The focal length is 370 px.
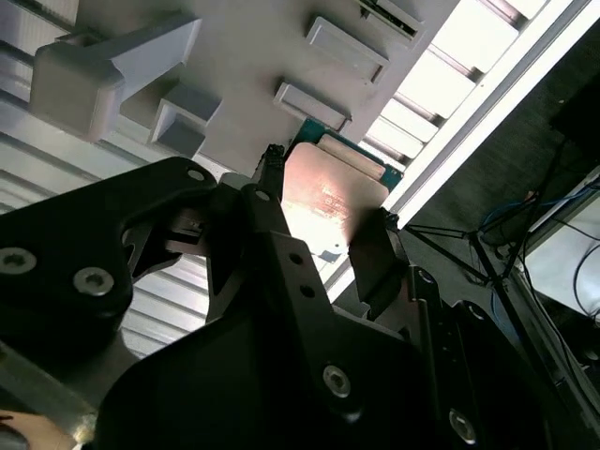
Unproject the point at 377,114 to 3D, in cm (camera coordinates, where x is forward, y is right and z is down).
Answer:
(28.0, 5.9, -8.2)

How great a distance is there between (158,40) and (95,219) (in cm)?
15.7

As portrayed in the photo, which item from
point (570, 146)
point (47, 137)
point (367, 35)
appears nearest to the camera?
point (367, 35)

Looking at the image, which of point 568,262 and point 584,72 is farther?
point 568,262

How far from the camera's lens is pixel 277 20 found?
0.809ft

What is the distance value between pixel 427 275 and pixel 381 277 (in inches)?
0.68

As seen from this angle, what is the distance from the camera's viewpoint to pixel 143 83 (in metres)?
0.206

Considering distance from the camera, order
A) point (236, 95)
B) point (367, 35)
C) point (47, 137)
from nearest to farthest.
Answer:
point (367, 35), point (236, 95), point (47, 137)

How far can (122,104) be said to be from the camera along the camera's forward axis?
0.288 meters

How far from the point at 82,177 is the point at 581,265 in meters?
1.493

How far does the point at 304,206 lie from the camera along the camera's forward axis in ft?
0.482

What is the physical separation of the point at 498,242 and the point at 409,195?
1155mm

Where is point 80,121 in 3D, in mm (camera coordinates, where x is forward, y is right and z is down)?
(148, -88, -41)

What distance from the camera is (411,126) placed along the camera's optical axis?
0.953 feet

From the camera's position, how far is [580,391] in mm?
915

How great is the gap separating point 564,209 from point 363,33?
1.182m

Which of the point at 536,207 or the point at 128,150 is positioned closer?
the point at 128,150

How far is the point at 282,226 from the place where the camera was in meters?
0.100

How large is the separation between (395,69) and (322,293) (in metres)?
0.226

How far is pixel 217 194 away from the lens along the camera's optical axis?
0.108m

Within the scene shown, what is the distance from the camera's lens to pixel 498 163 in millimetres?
1207

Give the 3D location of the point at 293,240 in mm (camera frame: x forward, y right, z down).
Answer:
(92, -1, 4)
